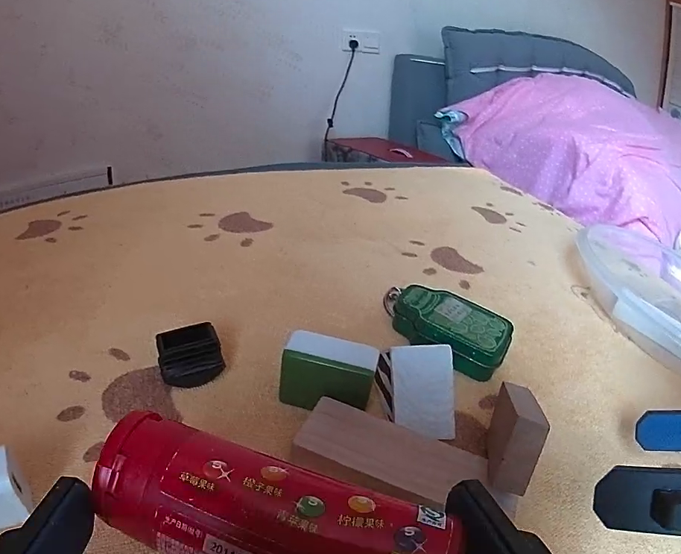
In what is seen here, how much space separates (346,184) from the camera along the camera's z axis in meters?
0.471

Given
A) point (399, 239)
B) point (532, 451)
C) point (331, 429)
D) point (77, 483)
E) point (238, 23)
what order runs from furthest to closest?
point (238, 23), point (399, 239), point (331, 429), point (532, 451), point (77, 483)

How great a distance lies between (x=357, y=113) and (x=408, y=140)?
0.759 ft

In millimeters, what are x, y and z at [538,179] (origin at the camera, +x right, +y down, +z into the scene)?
(630, -324, 1345)

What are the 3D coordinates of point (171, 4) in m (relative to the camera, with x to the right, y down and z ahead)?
(-0.495, -0.917, 1.239)

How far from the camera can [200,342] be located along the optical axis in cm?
19.3

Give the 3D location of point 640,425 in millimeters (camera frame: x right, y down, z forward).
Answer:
(148, 62, 180)

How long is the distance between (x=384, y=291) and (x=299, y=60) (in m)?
1.505

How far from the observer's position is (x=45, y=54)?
1088 mm

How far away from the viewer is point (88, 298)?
249 mm

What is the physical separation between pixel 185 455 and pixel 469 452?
13.4 centimetres

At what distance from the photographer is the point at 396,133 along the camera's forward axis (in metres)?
1.837

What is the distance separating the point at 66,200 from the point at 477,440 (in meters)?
0.410

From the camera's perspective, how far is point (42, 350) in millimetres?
204

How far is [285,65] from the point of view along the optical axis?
1536mm

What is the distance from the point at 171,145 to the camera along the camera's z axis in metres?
1.453

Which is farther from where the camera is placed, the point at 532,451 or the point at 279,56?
the point at 279,56

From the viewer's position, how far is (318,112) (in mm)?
1674

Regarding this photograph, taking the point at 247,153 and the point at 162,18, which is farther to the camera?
the point at 247,153

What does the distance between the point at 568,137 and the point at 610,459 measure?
131.5 centimetres

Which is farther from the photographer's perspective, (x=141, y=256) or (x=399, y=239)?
(x=399, y=239)

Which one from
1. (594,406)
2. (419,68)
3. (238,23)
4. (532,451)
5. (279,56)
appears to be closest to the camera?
(532,451)

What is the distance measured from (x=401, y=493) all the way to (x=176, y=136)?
1523mm
